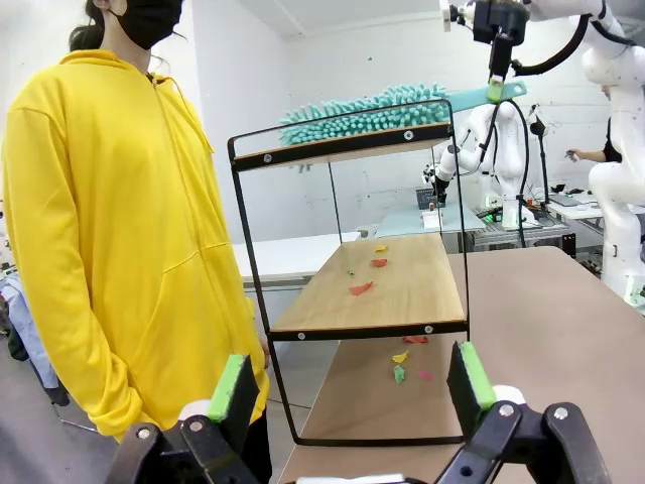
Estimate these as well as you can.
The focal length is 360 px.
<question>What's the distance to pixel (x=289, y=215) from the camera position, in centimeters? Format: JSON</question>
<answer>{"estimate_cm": 306}</answer>
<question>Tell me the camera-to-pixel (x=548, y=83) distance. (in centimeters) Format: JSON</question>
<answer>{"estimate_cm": 282}</answer>
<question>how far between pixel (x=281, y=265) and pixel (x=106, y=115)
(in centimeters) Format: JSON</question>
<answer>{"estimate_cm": 95}</answer>
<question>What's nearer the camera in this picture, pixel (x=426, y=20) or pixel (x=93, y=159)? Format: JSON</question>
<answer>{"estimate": "pixel (x=93, y=159)"}</answer>
